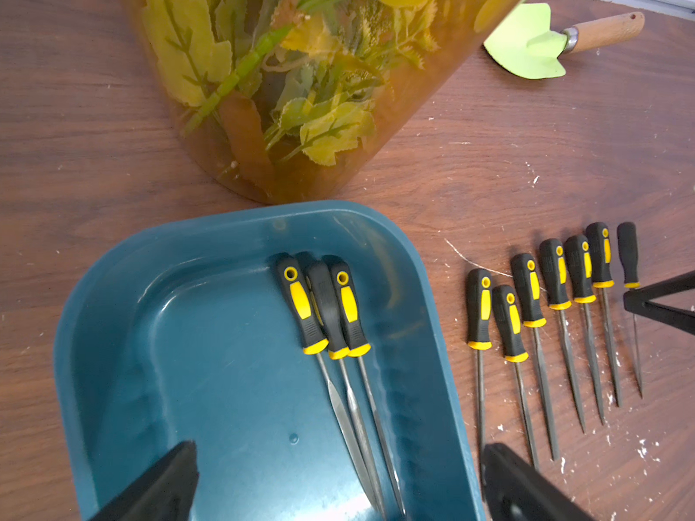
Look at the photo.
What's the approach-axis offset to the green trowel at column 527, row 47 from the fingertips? 30.8 cm
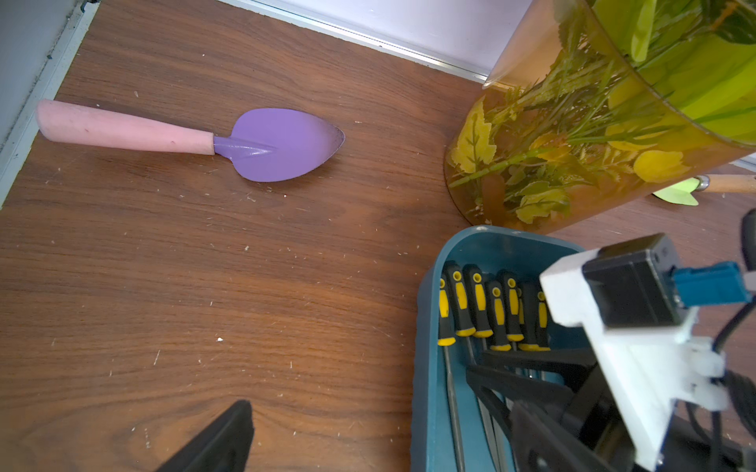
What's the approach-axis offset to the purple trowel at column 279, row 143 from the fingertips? 20.9 cm
